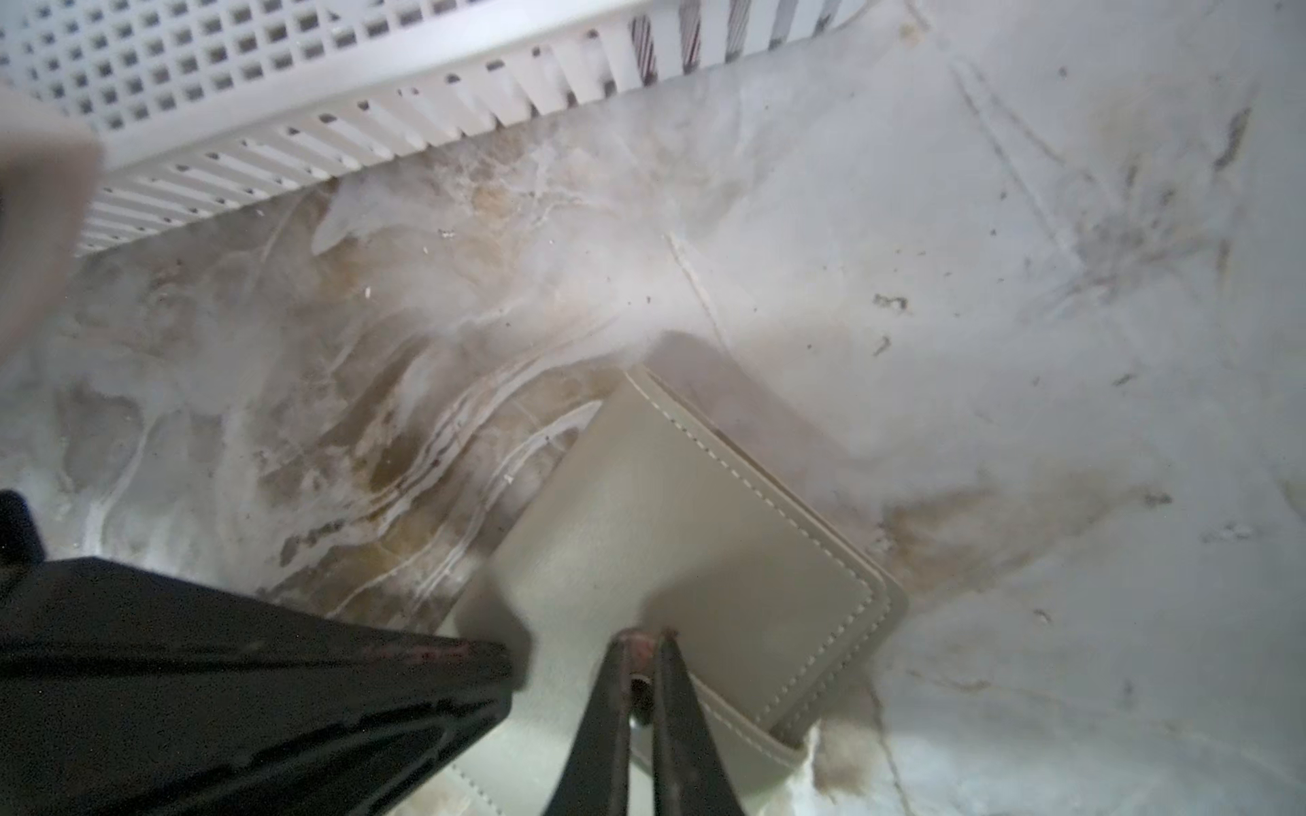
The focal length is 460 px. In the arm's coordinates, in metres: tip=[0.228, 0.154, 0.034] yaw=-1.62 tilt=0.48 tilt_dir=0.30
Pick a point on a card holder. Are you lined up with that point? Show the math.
Card holder: at (692, 551)
Where the gripper would land: (662, 615)
Gap right in the image ≈ 0.009 m
Gap up in the image ≈ 0.021 m
Image right, in the arm's axes = (cos(yaw), sin(yaw)) = (cos(-1.62), sin(-1.62)) = (-0.049, -0.999)
Image up, in the arm's axes = (-sin(yaw), cos(yaw)) = (0.999, -0.049)
Move = gap right * image right + gap up * image up = 0.009 * (-0.049, -0.999) + 0.021 * (0.999, -0.049) = (0.021, -0.010) m
New position = tip + move = (0.228, 0.154) + (0.021, -0.010) = (0.249, 0.144) m
Distance to move = sqrt(0.021^2 + (-0.010)^2) = 0.023 m
Lined up (within 0.02 m)? 0.023 >= 0.02, so no
